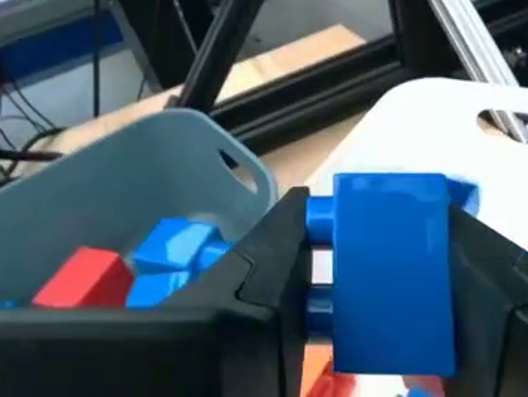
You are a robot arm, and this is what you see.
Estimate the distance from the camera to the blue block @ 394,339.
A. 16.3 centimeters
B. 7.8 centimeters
B.
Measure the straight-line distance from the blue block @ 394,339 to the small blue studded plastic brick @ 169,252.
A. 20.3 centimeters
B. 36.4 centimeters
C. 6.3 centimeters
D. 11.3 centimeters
A.
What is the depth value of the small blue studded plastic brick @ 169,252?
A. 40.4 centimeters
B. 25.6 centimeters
B.
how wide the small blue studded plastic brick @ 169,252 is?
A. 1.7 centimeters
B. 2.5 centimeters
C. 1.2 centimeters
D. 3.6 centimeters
D.
